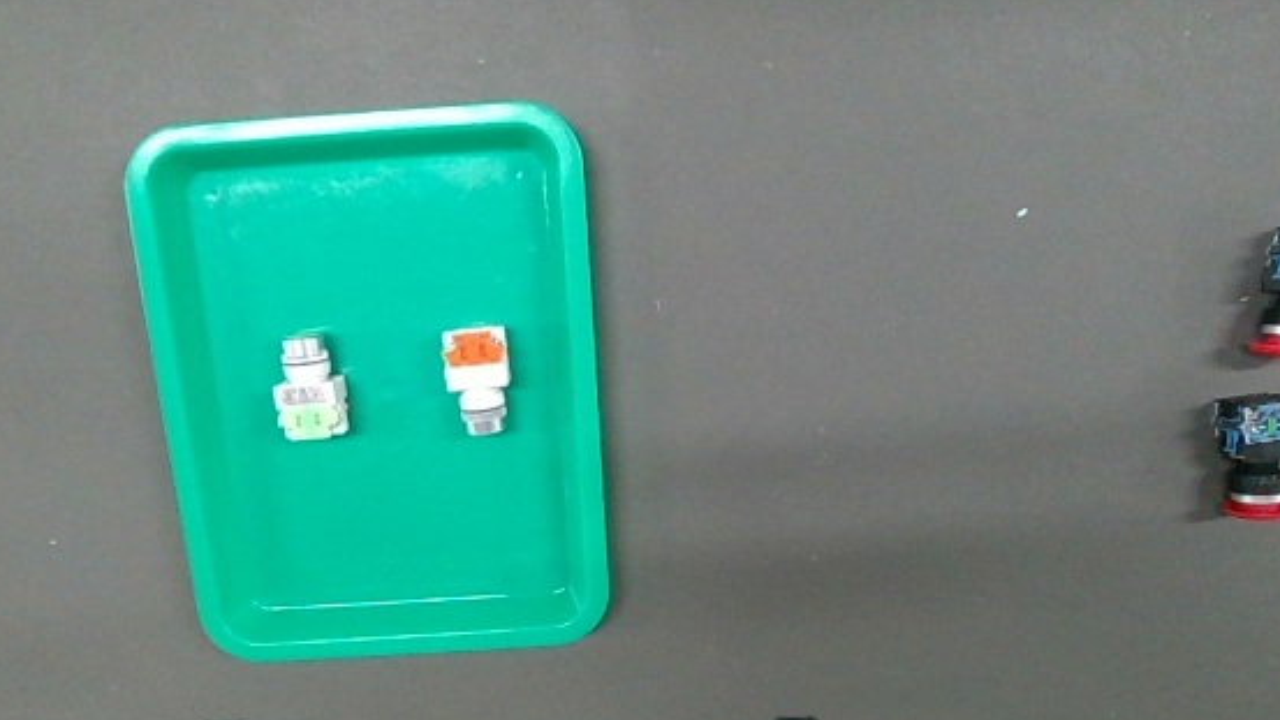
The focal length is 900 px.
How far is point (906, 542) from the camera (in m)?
0.589
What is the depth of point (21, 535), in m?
0.590
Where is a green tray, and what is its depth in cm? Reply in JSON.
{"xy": [383, 232], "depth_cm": 54.3}
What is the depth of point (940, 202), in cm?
53.8
